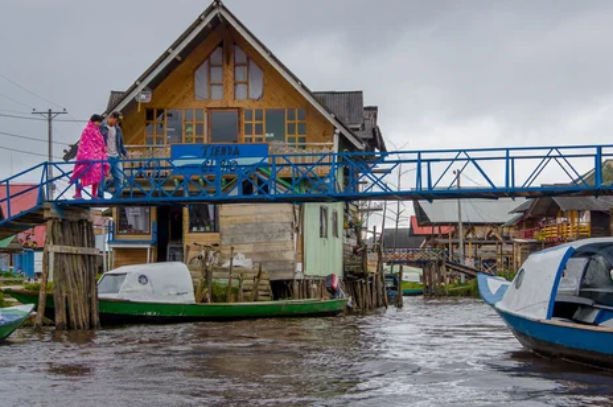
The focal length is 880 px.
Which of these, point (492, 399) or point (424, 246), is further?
point (424, 246)

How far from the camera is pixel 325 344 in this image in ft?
62.2

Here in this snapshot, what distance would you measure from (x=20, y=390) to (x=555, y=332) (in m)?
8.06

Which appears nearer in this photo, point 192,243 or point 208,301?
point 208,301

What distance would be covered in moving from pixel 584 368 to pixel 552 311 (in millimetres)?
1376

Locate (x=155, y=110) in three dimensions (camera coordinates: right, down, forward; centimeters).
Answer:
(-574, -354, 3375)

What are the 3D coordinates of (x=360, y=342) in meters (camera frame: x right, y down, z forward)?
(1.18, 3.08, 19.35)

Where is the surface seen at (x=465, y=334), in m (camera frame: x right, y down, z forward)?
(3.96, 3.27, 21.72)

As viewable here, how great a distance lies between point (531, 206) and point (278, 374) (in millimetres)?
55622

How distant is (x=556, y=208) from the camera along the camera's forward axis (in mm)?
67325

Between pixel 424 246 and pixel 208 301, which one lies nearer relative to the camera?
pixel 208 301

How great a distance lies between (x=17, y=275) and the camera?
49859 mm

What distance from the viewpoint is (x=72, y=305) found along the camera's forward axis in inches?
883

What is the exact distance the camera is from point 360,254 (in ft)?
138

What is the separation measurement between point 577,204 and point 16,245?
3641 centimetres

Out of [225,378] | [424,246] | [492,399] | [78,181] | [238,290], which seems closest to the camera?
[492,399]

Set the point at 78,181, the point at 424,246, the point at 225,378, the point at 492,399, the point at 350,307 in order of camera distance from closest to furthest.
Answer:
the point at 492,399
the point at 225,378
the point at 78,181
the point at 350,307
the point at 424,246

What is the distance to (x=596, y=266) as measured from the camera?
15934mm

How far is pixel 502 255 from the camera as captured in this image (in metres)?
69.6

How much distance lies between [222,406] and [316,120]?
2328cm

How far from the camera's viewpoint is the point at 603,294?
15427 mm

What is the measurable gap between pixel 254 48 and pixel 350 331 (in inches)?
499

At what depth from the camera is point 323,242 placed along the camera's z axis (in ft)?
114
